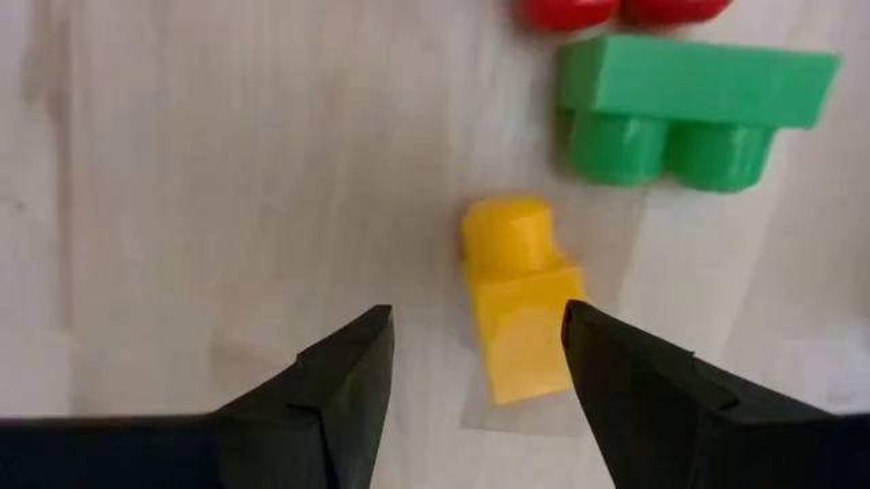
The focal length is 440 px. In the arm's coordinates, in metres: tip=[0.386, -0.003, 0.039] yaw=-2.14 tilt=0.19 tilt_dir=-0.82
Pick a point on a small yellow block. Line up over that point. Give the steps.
Small yellow block: pixel (518, 295)
Where the gripper would land: (468, 292)
Gap right in the picture: about 0.015 m
Gap up in the picture: about 0.001 m
Picture right, in the arm's axes = (cos(yaw), sin(yaw)) = (cos(-2.14), sin(-2.14)) = (-0.539, -0.842)
Picture up, in the arm's axes = (-sin(yaw), cos(yaw)) = (0.842, -0.539)
Move = gap right * picture right + gap up * picture up = 0.015 * (-0.539, -0.842) + 0.001 * (0.842, -0.539) = (-0.007, -0.013) m
New position = tip + move = (0.386, -0.003) + (-0.007, -0.013) = (0.379, -0.016) m
Length of the move = sqrt((-0.007)^2 + (-0.013)^2) = 0.015 m
Lined up before the move (within 0.02 m)? 0.015 < 0.02, so yes
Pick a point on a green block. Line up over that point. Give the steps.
Green block: pixel (691, 110)
Where the gripper would land: (468, 292)
Gap right in the picture: about 0.061 m
Gap up in the picture: about 0.053 m
Picture right, in the arm's axes = (cos(yaw), sin(yaw)) = (cos(-2.14), sin(-2.14)) = (-0.539, -0.842)
Picture up, in the arm's axes = (-sin(yaw), cos(yaw)) = (0.842, -0.539)
Move = gap right * picture right + gap up * picture up = 0.061 * (-0.539, -0.842) + 0.053 * (0.842, -0.539) = (0.012, -0.080) m
New position = tip + move = (0.386, -0.003) + (0.012, -0.080) = (0.398, -0.083) m
Length of the move = sqrt(0.012^2 + (-0.080)^2) = 0.081 m
Lined up before the move (within 0.02 m)? 0.081 >= 0.02, so no
